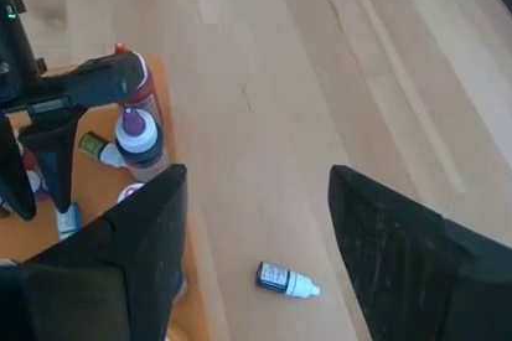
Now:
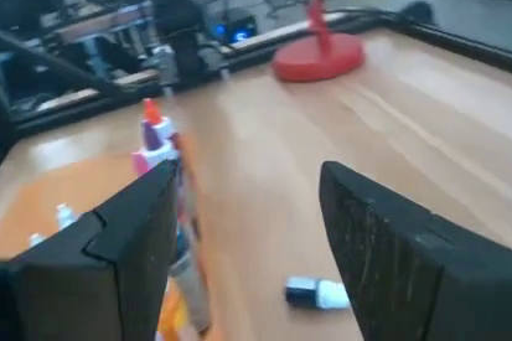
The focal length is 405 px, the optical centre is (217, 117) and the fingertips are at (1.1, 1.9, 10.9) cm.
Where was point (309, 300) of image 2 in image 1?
[279, 289]
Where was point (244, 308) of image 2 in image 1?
[217, 285]
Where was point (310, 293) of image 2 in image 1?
[282, 286]
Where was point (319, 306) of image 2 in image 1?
[286, 294]
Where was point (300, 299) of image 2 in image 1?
[270, 287]
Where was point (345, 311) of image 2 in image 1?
[310, 299]
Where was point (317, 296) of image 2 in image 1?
[287, 288]
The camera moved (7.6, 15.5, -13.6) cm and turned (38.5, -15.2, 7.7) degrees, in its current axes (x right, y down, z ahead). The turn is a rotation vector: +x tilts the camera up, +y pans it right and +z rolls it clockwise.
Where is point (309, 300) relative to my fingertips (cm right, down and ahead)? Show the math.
In image 1: (279, 289)
Lens distortion: small
Without the rotation = (279, 289) rotated by (-38.5, 15.2, -7.7) degrees = (618, 917)
Shift in y = 917 - 300 = 617 px
Pixels from centre = 917 - 117 = 800 px
Depth = (focal length * move down - pixels from centre * move ahead) / shift = (405 * 15.5 - 800 * (-13.6)) / 617 = (6277.5 - (-10880)) / 617 = 17157.5 / 617 = 27.8 cm
Right of the camera = (x - centre x) * depth / focal length = (309 - 217) * 27.8 / 405 = 6.3 cm
Down from the camera = (y - centre y) * depth / focal length = (300 - 117) * 27.8 / 405 = 12.6 cm
Offset = (right, down, depth) - fingertips = (6.3, 12.6, 27.8) - (1.1, 1.9, 10.9) = (5.2, 10.7, 16.9) cm
Between the fingers? no
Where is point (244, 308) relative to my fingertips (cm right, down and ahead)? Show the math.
In image 1: (217, 285)
Lens distortion: small
Without the rotation = (217, 285) rotated by (-38.5, 15.2, -7.7) degrees = (466, 877)
Shift in y = 877 - 308 = 569 px
Pixels from centre = 877 - 117 = 760 px
Depth = (focal length * move down - pixels from centre * move ahead) / shift = (405 * 15.5 - 760 * (-13.6)) / 569 = (6277.5 - (-10336)) / 569 = 16613.5 / 569 = 29.2 cm
Right of the camera = (x - centre x) * depth / focal length = (244 - 217) * 29.2 / 405 = 1.9 cm
Down from the camera = (y - centre y) * depth / focal length = (308 - 117) * 29.2 / 405 = 13.8 cm
Offset = (right, down, depth) - fingertips = (1.9, 13.8, 29.2) - (1.1, 1.9, 10.9) = (0.8, 11.9, 18.3) cm
Between the fingers? no
